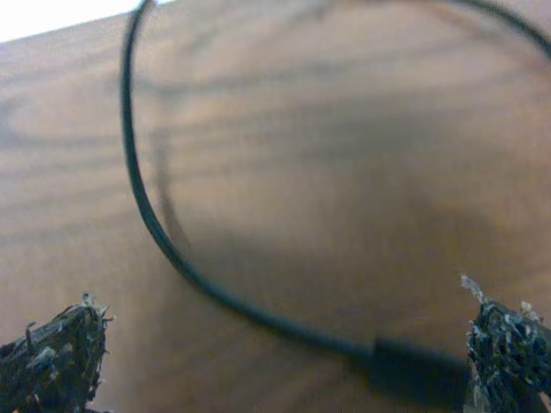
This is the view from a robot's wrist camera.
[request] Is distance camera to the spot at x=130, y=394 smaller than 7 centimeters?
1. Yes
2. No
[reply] 2. No
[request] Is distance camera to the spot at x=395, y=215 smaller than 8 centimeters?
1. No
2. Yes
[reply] 1. No
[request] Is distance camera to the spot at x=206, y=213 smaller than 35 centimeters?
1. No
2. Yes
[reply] 2. Yes
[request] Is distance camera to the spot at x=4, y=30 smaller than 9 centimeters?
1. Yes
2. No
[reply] 2. No
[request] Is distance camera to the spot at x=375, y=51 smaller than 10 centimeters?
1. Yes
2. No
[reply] 2. No
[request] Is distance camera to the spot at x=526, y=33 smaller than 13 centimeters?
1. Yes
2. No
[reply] 2. No
